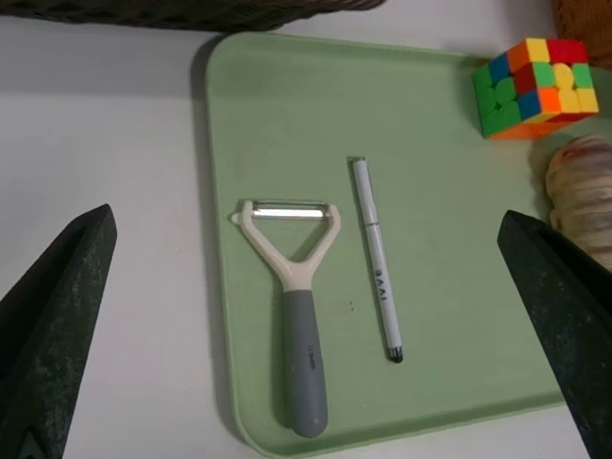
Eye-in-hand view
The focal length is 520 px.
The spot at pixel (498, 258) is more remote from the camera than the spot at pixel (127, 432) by 4.7 inches.
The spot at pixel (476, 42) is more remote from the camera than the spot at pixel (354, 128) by 2.6 inches.
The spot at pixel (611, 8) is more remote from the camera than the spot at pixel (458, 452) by 2.3 inches.
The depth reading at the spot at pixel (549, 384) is 15.3 inches.
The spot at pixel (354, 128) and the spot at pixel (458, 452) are 9.1 inches apart.
